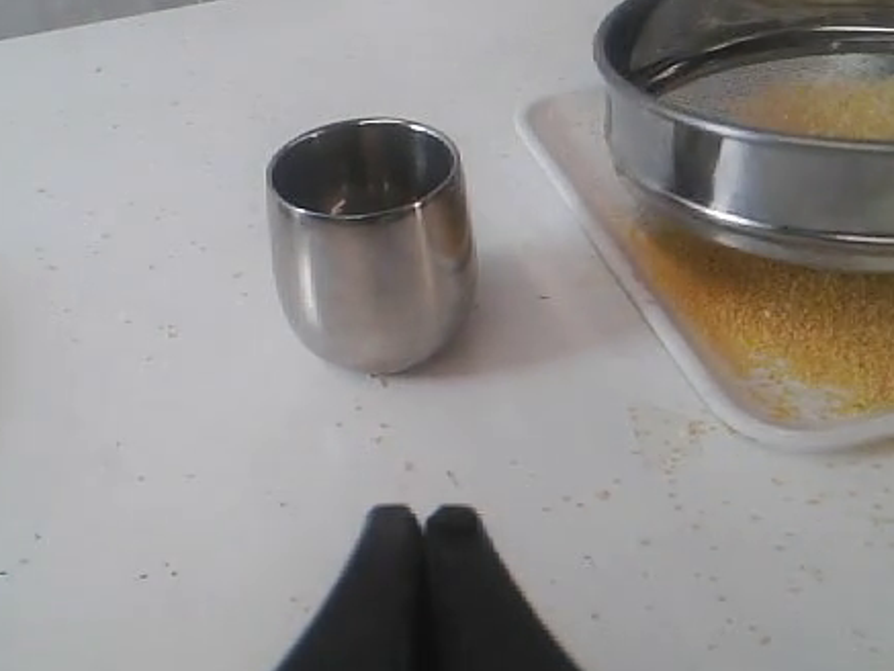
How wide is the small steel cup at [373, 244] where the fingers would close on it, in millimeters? 69 mm.
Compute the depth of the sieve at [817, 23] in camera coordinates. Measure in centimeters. 47.1 cm.
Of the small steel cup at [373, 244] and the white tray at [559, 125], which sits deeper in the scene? The white tray.
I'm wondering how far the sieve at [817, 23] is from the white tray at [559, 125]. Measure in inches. 5.0 in.
